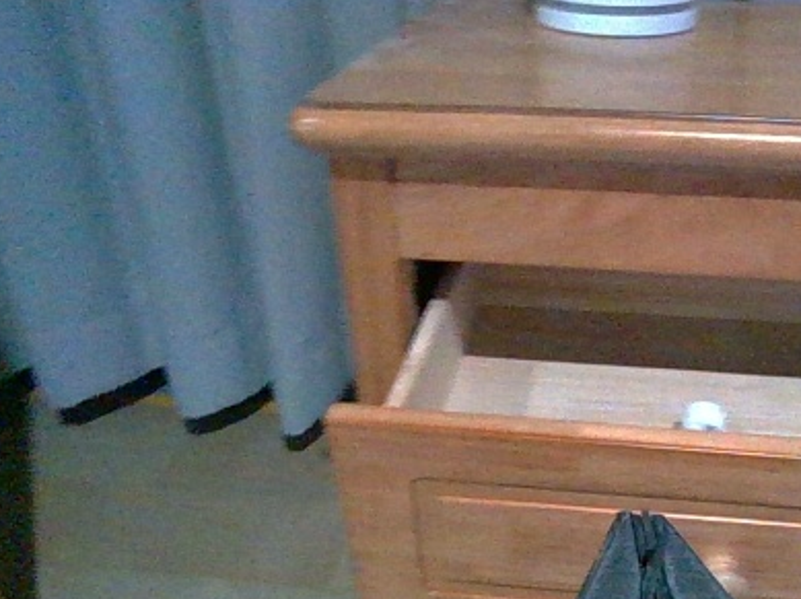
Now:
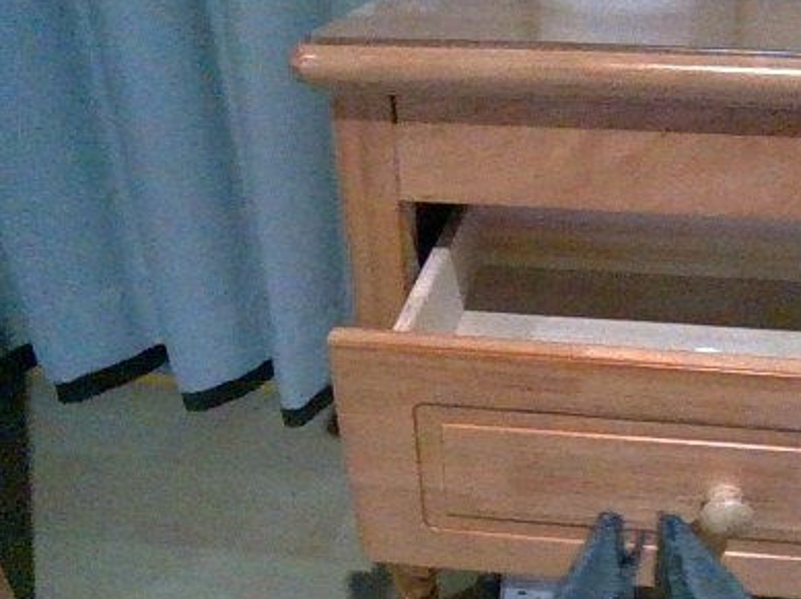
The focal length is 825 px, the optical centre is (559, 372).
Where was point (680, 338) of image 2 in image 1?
[678, 384]
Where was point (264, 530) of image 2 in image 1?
[265, 558]
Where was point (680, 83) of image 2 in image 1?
[677, 149]
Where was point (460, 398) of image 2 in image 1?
[457, 473]
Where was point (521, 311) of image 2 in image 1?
[520, 355]
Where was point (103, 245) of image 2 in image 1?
[104, 271]
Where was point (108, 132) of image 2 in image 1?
[107, 160]
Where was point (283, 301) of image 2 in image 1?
[283, 329]
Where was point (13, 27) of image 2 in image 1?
[11, 60]
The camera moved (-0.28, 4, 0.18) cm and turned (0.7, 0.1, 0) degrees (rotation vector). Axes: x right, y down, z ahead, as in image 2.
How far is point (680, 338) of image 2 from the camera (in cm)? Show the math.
Same point in image 1: (678, 384)
Lens distortion: small
Without the rotation = (678, 384) rotated by (-0.7, -0.1, 0) degrees = (677, 394)
Parallax in y = 394 − 338 = 56 px
Pixels from centre = 394 − 372 = 22 px
Depth = (focal length × move down − pixels from centre × move ahead) / parallax = (825 × 4 − 22 × 0.18) / 56 = (3300 − 3.96) / 56 = 3296.04 / 56 = 58.9 cm
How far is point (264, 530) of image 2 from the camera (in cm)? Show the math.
Same point in image 1: (265, 558)
Lens distortion: small
Without the rotation = (265, 558) rotated by (-0.7, -0.1, 0) degrees = (263, 569)
Parallax in y = 569 − 530 = 39 px
Pixels from centre = 569 − 372 = 197 px
Depth = (focal length × move down − pixels from centre × move ahead) / parallax = (825 × 4 − 197 × 0.18) / 39 = (3300 − 35.46) / 39 = 3264.54 / 39 = 83.7 cm
